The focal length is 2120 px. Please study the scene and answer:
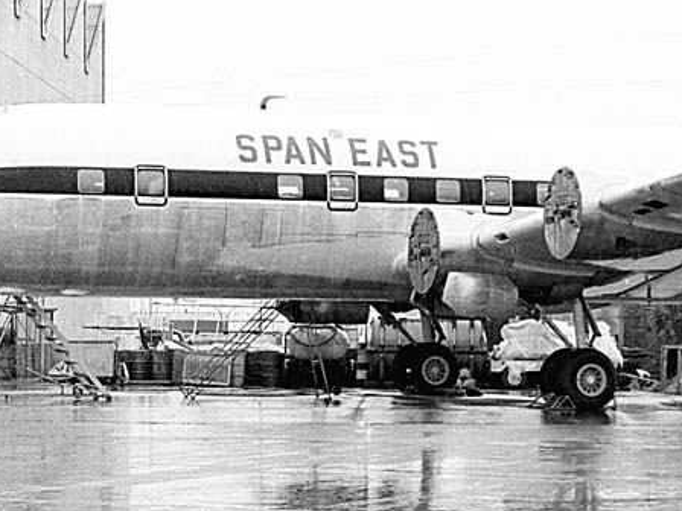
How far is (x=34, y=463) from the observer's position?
17.8 meters

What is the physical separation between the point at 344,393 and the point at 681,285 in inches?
287

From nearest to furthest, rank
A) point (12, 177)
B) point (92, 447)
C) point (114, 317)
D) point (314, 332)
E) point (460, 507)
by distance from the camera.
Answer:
point (460, 507)
point (92, 447)
point (12, 177)
point (314, 332)
point (114, 317)

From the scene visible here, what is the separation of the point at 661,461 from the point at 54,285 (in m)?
12.3

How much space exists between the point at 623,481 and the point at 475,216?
13.3 metres

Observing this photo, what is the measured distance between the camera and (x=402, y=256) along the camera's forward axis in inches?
1137

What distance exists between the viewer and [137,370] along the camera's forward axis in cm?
4590

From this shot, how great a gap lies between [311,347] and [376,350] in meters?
2.34

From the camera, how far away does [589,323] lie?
28.9 m

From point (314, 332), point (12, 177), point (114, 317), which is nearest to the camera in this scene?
point (12, 177)

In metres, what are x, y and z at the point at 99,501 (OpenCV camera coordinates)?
(-1.62, 1.66, 14.44)

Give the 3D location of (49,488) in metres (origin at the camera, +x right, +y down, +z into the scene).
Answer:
(-2.07, 1.67, 15.35)

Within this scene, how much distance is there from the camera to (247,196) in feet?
92.2

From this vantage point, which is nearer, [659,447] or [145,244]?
[659,447]

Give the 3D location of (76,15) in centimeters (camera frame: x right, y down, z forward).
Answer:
(-928, -846, 7688)

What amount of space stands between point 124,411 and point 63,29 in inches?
1906

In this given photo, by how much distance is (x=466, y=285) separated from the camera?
92.9 ft

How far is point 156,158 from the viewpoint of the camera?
91.6 ft

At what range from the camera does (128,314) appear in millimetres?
80031

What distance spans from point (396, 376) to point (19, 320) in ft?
31.9

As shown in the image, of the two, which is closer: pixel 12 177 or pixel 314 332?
pixel 12 177

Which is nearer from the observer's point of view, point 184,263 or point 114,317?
point 184,263

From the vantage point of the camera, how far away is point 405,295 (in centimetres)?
2953
